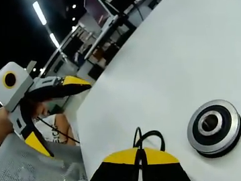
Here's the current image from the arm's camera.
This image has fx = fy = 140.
Quick one: the surface at (60,60) or the surface at (100,16), which is farther out from the camera?

surface at (60,60)

i need the depth for the surface at (182,49)
Give it in mm. Just the number.

210

What's the distance from my viewpoint to the surface at (236,130) in mm? Just the number.

67

